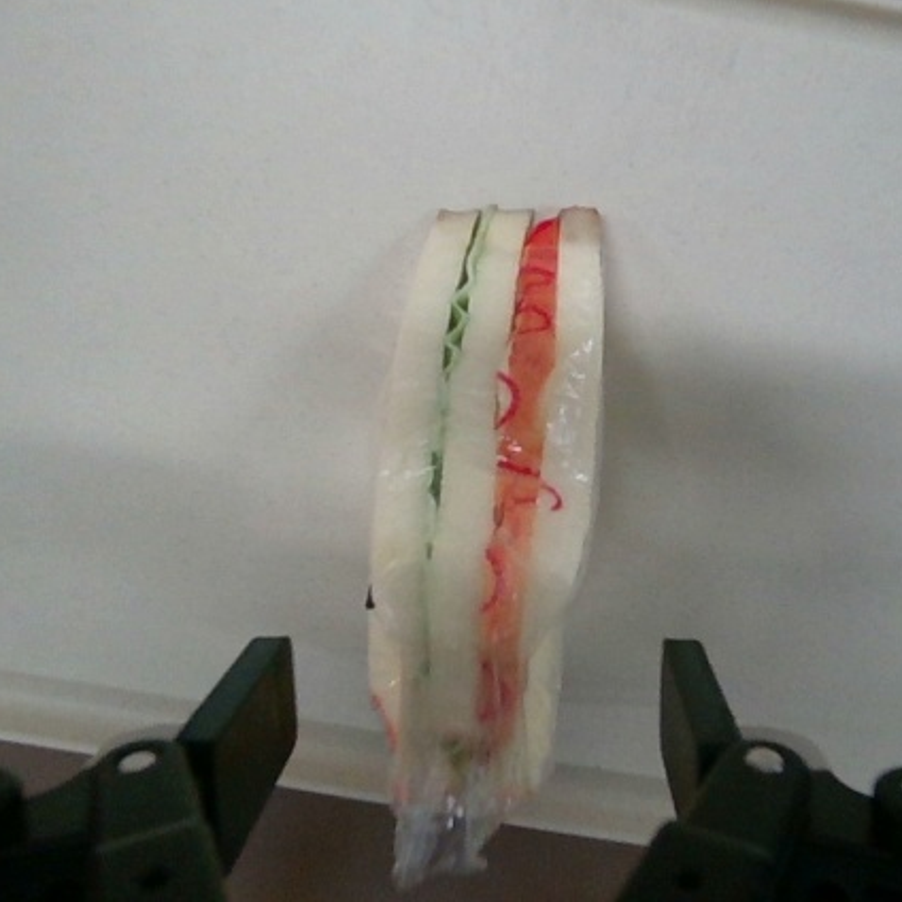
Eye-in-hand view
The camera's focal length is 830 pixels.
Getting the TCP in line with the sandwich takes 0.1 centimetres to the right and 2.6 centimetres up.
